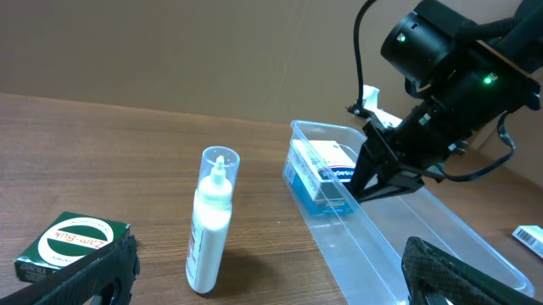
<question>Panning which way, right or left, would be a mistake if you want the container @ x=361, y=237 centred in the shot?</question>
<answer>Left.</answer>
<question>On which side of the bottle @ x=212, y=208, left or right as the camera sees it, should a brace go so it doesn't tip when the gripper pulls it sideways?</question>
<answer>Right.</answer>
